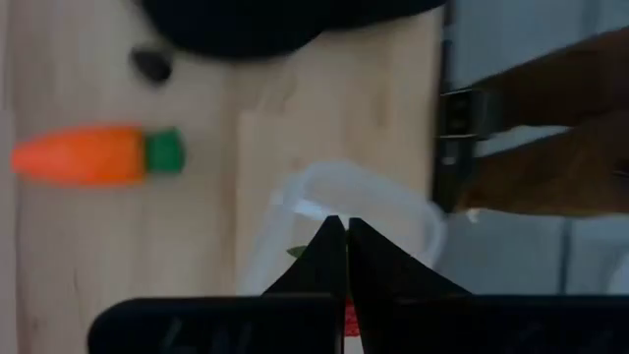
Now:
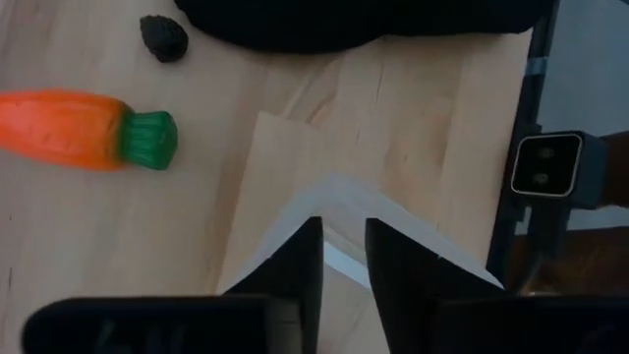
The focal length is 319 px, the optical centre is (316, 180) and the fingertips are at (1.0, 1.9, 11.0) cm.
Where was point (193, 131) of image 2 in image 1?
[191, 136]
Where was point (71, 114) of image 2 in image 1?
[103, 148]
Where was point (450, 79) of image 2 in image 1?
[381, 53]
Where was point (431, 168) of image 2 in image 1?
[375, 125]
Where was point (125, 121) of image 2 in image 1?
[147, 145]
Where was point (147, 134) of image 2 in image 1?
[166, 151]
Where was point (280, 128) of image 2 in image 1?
[259, 121]
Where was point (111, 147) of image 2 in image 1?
[135, 166]
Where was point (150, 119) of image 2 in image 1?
[165, 138]
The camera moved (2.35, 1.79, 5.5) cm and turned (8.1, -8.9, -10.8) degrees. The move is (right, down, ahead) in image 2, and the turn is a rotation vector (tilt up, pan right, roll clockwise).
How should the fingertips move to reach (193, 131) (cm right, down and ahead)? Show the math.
Same point in image 1: (191, 136)
Lens distortion: small
Without the rotation = (191, 136) rotated by (-8.1, 8.9, 10.8) degrees = (252, 165)
Disparity in x = 252 − 193 = 59 px
Pixels from centre = 252 − 316 = -64 px
Depth = (focal length × move right − pixels from centre × move ahead) ÷ disparity = (319 × 2.35 − (-64) × 5.5) ÷ 59 = (749.65 − (-352)) ÷ 59 = 1101.65 ÷ 59 = 18.7 cm
Right of the camera = (x − centre x) × depth ÷ focal length = (193 − 316) × 18.7 ÷ 319 = -7.2 cm
Down from the camera = (y − centre y) × depth ÷ focal length = (131 − 180) × 18.7 ÷ 319 = -2.9 cm
From the fingertips = (right, down, depth) − fingertips = (-7.2, -2.9, 18.7) − (1.0, 1.9, 11.0) = (-8.2, -4.8, 7.7) cm
Between the fingers? no
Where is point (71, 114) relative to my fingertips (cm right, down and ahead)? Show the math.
Same point in image 1: (103, 148)
Lens distortion: small
Without the rotation = (103, 148) rotated by (-8.1, 8.9, 10.8) degrees = (175, 163)
Disparity in x = 175 − 71 = 104 px
Pixels from centre = 175 − 316 = -141 px
Depth = (focal length × move right − pixels from centre × move ahead) ÷ disparity = (319 × 2.35 − (-141) × 5.5) ÷ 104 = (749.65 − (-775.5)) ÷ 104 = 1525.15 ÷ 104 = 14.7 cm
Right of the camera ≈ -11.5 cm
Down from the camera ≈ -3.1 cm
From the fingertips = (right, down, depth) − fingertips = (-11.5, -3.1, 14.7) − (1.0, 1.9, 11.0) = (-12.5, -5.0, 3.7) cm
Between the fingers? no
